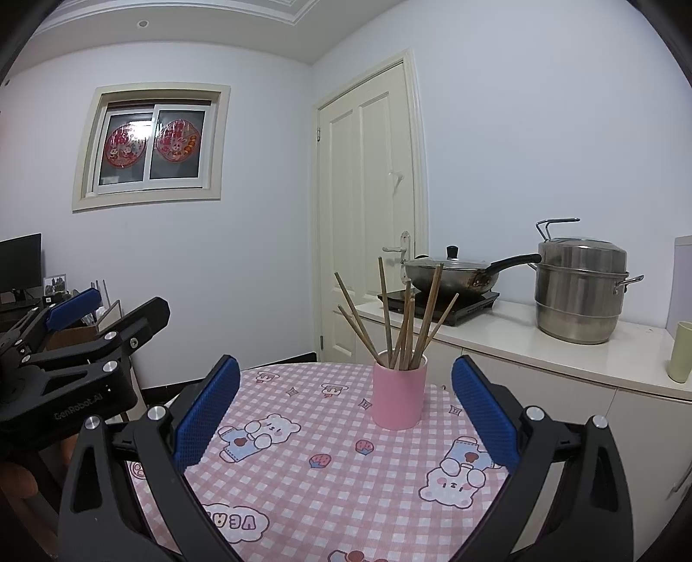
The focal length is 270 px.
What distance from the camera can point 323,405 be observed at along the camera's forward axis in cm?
43.1

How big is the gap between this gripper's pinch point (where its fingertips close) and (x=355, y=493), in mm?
235

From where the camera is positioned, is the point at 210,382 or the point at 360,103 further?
the point at 360,103

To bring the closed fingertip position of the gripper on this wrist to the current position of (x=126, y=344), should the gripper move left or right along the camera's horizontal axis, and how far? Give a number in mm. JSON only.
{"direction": "left", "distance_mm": 102}

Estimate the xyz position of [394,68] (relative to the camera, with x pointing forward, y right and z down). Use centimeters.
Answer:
(112.8, 27.9, -119.5)

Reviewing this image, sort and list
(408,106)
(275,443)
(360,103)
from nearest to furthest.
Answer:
(275,443)
(408,106)
(360,103)

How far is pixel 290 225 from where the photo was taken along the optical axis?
71.84 inches

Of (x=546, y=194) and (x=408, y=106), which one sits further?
(x=408, y=106)

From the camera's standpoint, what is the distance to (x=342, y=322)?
174.2 centimetres

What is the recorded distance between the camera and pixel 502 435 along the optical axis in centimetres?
6.8

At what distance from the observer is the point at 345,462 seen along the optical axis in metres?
0.29

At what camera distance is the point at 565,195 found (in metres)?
0.65

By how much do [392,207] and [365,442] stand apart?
116.5 cm

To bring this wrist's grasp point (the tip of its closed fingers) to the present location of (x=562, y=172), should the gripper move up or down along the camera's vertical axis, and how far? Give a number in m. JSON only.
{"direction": "up", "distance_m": 0.417}

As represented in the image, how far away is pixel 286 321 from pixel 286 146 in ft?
4.18

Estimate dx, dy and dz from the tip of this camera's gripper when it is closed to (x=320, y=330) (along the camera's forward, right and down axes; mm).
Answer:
(1843, -185, 330)

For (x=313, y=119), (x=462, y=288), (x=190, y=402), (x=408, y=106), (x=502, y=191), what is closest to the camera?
(x=190, y=402)

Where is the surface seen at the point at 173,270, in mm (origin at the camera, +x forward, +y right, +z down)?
(1394, -1045, -69)

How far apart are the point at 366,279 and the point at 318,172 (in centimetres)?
87.0

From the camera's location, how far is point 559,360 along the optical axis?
1.241ft

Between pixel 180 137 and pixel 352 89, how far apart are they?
119.0 cm

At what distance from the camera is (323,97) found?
5.402 ft

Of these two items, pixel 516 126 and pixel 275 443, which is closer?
pixel 275 443

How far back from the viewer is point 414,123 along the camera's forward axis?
1.10 m

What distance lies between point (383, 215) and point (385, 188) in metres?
0.15

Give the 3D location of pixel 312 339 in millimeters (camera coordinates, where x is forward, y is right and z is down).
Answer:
(2032, -251, 444)

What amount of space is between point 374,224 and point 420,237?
31.8 centimetres
